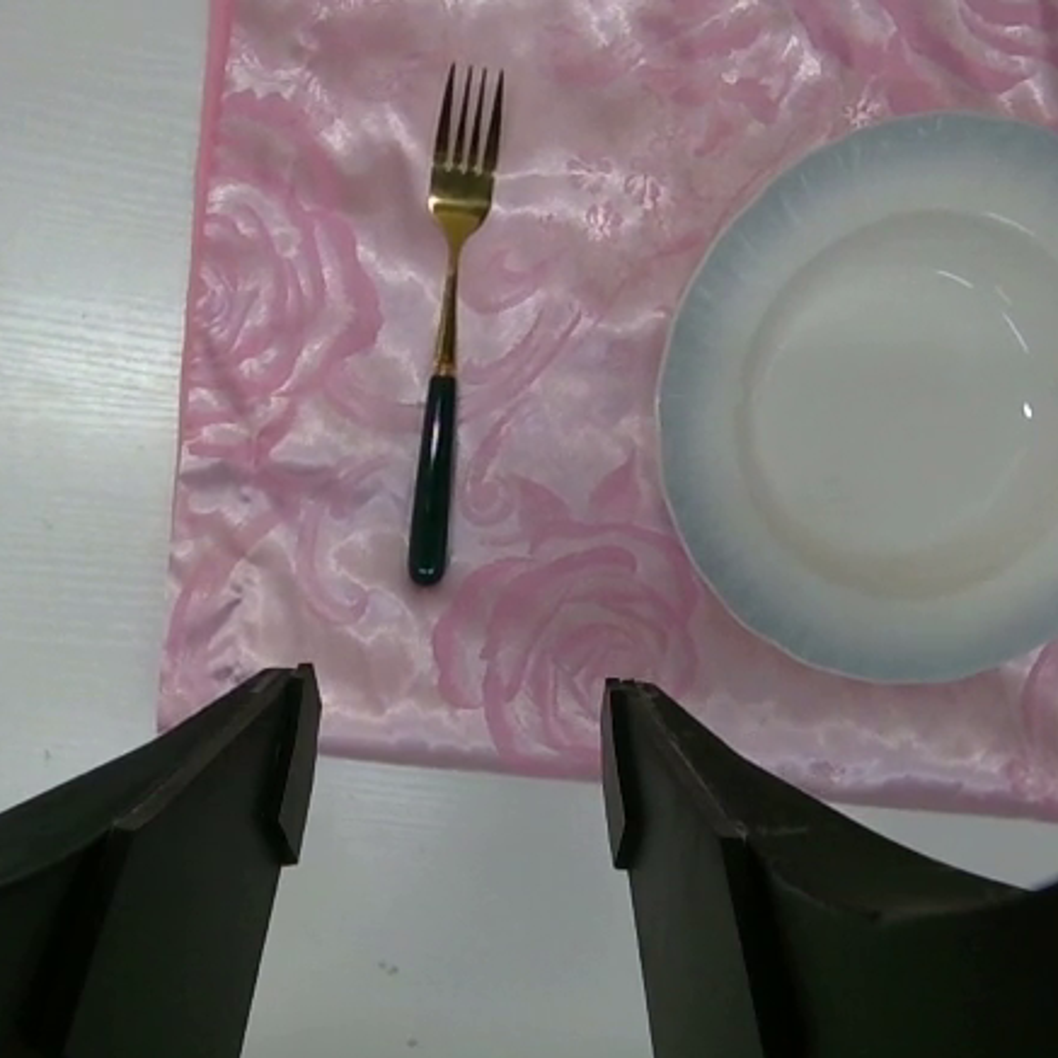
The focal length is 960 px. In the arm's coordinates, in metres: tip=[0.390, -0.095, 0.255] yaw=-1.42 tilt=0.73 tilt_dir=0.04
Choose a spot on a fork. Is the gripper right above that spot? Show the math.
Fork: pixel (461, 182)
Going straight down, the gripper lands at: (423, 539)
Error right in the picture ~ 0.014 m
Error up in the picture ~ 0.134 m
Picture right, in the arm's axes = (cos(yaw), sin(yaw)) = (cos(-1.42), sin(-1.42)) = (0.150, -0.989)
Picture up, in the arm's axes = (-sin(yaw), cos(yaw)) = (0.989, 0.150)
Move = error right * picture right + error up * picture up = 0.014 * (0.150, -0.989) + 0.134 * (0.989, 0.150) = (0.135, 0.006) m
Goal = tip + move = (0.390, -0.095) + (0.135, 0.006) = (0.525, -0.089) m
Length of the move = sqrt(0.135**2 + 0.006**2) = 0.135 m
Lined up (within 0.02 m)? 0.135 >= 0.02, so no
